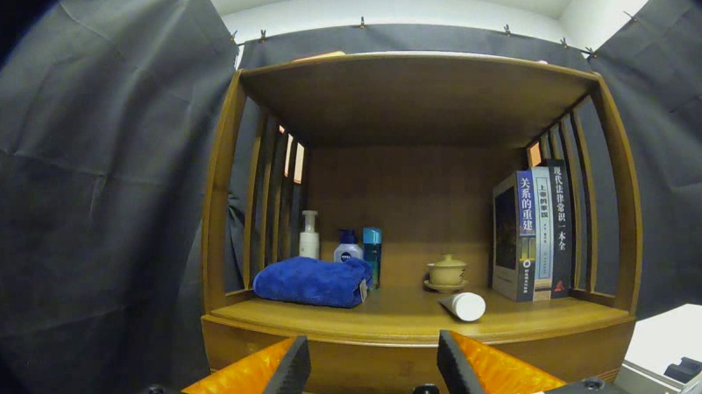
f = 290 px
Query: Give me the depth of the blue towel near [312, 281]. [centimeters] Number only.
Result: 39.2
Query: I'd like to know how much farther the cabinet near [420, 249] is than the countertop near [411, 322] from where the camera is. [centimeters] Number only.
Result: 31.9
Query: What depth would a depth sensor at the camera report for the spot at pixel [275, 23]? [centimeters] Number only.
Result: 105.0
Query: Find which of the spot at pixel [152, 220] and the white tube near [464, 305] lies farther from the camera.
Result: spot at pixel [152, 220]
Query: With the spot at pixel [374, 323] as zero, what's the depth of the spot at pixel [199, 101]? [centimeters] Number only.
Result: 49.5
